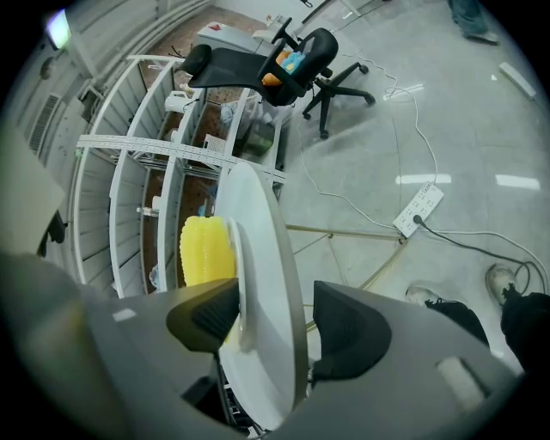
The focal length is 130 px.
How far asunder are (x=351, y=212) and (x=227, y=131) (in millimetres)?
1423

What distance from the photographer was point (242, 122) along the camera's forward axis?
1140 mm

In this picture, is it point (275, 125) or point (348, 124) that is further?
point (275, 125)

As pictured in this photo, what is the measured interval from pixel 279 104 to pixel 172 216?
125.9cm

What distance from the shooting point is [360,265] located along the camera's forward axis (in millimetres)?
542

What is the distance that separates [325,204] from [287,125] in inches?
43.05

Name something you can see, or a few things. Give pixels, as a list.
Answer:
- office chair (292,60)
- corn (204,249)

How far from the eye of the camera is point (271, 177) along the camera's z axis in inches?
44.35

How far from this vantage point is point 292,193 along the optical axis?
3.522 feet

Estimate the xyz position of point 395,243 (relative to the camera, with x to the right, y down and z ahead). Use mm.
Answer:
(493, 105, 423)

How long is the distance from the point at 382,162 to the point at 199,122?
1.794 metres

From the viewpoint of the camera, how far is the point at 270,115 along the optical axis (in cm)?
104.0

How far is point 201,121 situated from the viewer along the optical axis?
1.239 m

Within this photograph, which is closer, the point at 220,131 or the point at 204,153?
the point at 204,153

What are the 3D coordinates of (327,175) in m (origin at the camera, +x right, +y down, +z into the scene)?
(0.326, -0.271, 0.775)

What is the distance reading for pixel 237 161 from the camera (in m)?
0.964

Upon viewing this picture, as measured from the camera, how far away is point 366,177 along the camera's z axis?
21.88 inches

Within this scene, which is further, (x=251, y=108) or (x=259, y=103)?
(x=251, y=108)
